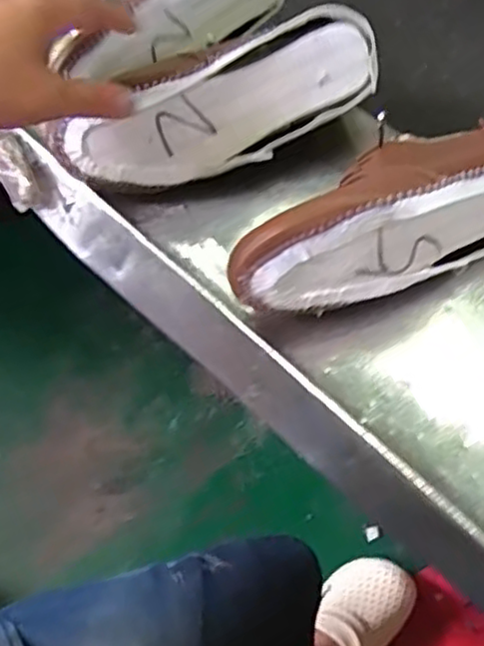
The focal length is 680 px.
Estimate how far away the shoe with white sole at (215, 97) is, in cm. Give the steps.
Opposite edges: (75, 173), (375, 35)
True size ≈ 25.8 cm
Size in pixels = √((375 − 75)² + (173 − 35)²) = 330 px
Distance = focal length × true size / size in pixels = 680 × 25.8 / 330 = 53.2 cm
